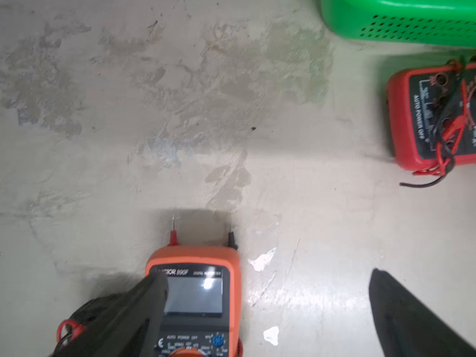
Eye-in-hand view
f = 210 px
(1) Tell me the gap between the fingertips and the orange-cased multimeter @ (200, 324).
Solution: 0.124m
